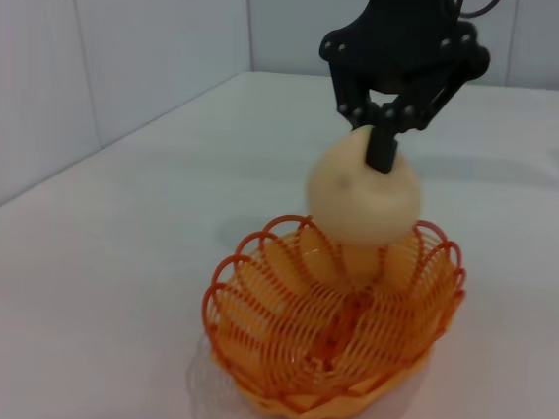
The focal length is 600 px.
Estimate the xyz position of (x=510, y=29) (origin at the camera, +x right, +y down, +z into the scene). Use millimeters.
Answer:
(313, -245, 816)

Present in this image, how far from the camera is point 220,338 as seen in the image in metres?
0.303

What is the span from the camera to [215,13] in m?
0.827

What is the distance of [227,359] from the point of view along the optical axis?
27.5cm

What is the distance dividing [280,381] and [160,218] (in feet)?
0.776

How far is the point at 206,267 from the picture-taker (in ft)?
1.434

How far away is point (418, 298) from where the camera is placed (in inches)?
14.26

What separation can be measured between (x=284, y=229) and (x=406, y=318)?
15.5 cm

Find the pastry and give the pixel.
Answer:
[358, 193]

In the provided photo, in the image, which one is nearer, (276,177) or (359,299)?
(359,299)

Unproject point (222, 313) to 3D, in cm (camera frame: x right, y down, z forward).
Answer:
(-3.0, 5.5, 32.1)

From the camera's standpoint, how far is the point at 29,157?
0.561 meters

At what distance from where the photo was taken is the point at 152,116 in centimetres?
73.0

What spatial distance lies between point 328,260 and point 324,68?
0.581 m

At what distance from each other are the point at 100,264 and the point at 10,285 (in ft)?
0.197

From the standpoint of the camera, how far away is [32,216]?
0.516 m

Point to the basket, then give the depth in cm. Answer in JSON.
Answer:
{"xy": [324, 356], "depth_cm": 32.5}

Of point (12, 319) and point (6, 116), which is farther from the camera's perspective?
point (6, 116)

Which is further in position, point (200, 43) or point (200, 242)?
point (200, 43)
